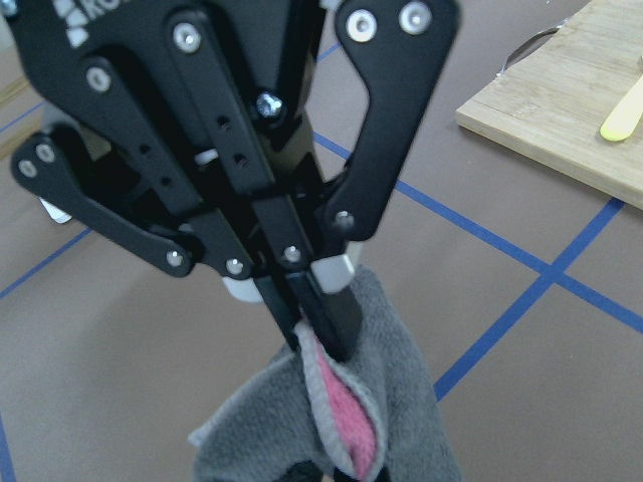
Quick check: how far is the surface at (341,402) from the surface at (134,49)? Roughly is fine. 11 cm
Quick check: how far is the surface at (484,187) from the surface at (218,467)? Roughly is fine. 32 cm
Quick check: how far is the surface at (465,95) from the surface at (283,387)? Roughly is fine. 41 cm
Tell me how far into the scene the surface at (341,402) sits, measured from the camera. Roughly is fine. 14 cm
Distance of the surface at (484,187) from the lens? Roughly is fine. 39 cm
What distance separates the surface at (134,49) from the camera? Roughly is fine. 10 cm
